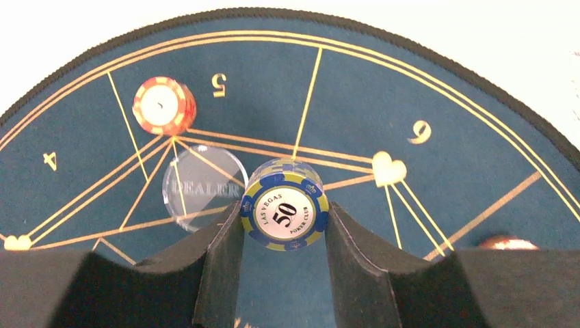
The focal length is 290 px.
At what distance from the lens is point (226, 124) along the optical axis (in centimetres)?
21.8

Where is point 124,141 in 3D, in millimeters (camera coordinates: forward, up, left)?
(228, 20, 130)

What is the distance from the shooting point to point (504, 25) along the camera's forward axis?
199 mm

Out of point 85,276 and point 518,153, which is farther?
point 518,153

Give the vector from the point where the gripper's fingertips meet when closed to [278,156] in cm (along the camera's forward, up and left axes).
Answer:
(6.4, 2.7, 0.7)

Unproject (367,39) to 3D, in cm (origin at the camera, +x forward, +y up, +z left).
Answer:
(20.7, 9.0, -5.4)

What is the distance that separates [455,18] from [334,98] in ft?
0.331

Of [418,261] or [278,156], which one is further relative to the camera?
[278,156]

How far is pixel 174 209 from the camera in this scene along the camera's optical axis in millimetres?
218

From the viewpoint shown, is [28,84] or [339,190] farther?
[28,84]

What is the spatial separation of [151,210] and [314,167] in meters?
0.129

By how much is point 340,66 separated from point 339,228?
0.140 m

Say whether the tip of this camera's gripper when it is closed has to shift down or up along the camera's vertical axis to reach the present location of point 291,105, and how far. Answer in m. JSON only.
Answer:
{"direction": "up", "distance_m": 0.063}

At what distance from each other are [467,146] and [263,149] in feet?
0.459

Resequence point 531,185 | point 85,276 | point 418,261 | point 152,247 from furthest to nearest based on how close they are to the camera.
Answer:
point 152,247 → point 531,185 → point 418,261 → point 85,276

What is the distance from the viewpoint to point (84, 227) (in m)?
0.231

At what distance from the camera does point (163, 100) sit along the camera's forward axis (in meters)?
0.207

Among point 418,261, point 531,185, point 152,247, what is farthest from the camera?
point 152,247

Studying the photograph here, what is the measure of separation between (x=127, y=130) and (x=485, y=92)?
26.1cm

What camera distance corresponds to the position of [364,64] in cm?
20.6

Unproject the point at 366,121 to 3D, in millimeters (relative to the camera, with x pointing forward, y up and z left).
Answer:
(205, 32, -53)

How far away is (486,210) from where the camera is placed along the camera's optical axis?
0.637 feet

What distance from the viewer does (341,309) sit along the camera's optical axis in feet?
0.333

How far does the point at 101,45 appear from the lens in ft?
0.767

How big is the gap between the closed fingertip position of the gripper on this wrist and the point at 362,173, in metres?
0.077

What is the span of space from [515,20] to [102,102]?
0.308m

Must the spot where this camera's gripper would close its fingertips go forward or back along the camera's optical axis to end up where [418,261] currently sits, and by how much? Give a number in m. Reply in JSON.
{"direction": "back", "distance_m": 0.073}
